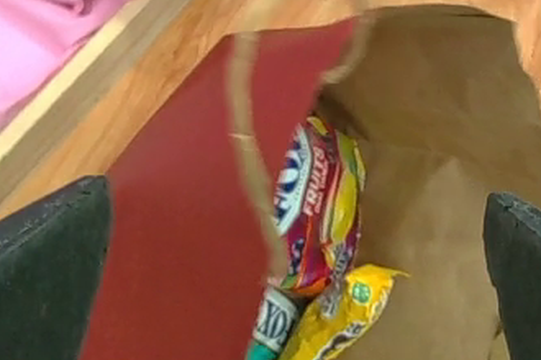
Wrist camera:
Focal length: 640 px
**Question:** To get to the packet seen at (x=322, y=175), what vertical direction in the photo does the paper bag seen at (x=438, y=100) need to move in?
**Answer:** down

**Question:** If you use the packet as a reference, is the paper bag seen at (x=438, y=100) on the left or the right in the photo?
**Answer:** right

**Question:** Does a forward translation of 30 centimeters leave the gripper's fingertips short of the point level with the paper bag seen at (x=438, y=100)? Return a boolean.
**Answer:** false

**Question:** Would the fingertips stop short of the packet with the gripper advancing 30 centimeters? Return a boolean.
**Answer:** false

